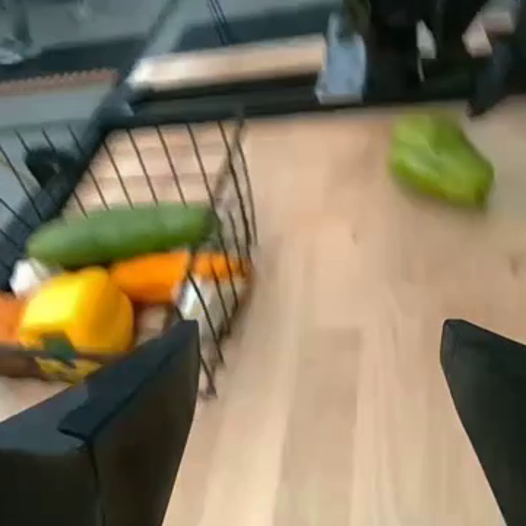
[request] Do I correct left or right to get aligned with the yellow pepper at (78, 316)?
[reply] left
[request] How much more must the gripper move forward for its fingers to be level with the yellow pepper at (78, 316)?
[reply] 21.3 cm
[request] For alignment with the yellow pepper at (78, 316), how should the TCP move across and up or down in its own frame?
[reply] 15.6 cm to the left, 9.5 cm down
